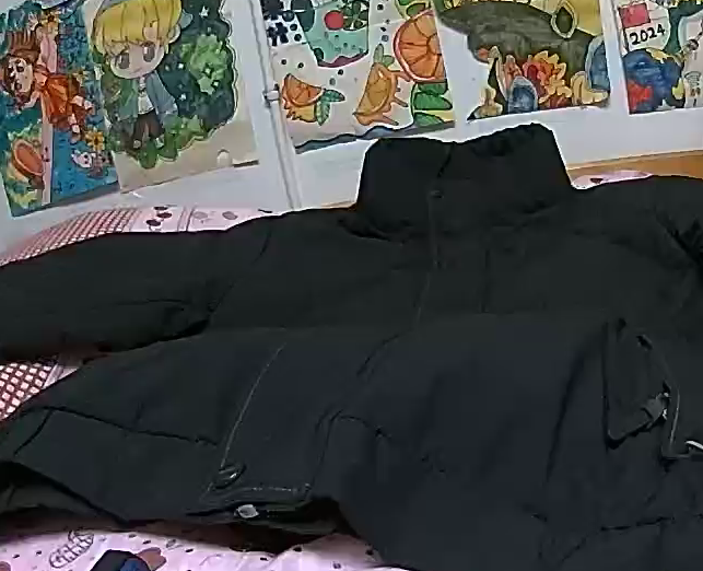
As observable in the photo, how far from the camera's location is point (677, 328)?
415 mm

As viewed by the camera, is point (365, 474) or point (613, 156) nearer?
point (365, 474)

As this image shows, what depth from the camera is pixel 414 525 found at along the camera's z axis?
240mm

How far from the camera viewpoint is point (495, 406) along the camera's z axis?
27.3 centimetres

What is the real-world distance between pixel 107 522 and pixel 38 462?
0.045m

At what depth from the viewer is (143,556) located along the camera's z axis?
0.259 m

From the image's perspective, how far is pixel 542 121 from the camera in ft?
3.350

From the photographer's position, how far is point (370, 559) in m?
0.242

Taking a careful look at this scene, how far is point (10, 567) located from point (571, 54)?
1002 mm

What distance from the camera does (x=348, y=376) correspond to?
291mm

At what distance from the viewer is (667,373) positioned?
13.01 inches

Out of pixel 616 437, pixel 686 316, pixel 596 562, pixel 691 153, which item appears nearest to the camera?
pixel 596 562

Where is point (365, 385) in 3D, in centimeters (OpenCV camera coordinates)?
(0.6, 4.2, 28.1)

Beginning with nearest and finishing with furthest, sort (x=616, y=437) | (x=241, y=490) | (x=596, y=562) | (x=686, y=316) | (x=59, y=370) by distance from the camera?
(x=596, y=562) → (x=241, y=490) → (x=616, y=437) → (x=686, y=316) → (x=59, y=370)

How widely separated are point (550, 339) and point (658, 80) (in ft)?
2.782

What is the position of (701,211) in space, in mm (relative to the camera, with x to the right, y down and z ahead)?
(298, -70, 525)

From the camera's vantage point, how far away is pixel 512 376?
287mm

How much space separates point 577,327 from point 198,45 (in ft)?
2.960

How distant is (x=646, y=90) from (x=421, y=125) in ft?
1.207

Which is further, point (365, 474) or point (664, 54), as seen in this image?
point (664, 54)

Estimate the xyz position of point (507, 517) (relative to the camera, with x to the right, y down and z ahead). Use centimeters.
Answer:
(5.9, 8.9, 24.4)

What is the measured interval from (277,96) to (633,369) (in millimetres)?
846

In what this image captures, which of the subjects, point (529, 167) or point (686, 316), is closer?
point (686, 316)
